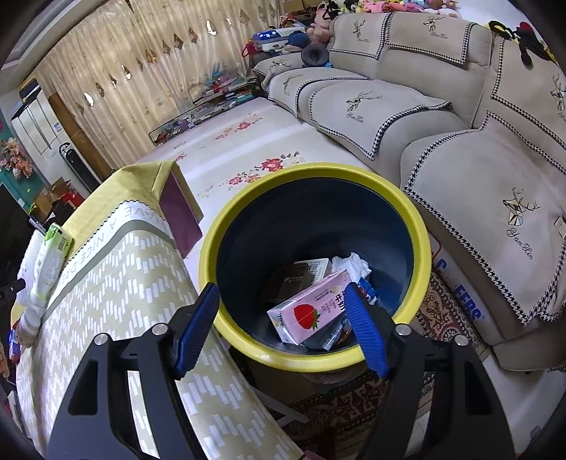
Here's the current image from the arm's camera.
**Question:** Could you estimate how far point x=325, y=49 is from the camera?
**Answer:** 1373 mm

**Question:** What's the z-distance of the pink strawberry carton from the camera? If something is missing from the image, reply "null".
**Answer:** 246 mm

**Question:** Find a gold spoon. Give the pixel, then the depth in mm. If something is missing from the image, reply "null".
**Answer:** null

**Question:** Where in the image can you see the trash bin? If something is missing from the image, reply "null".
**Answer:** x=420, y=226

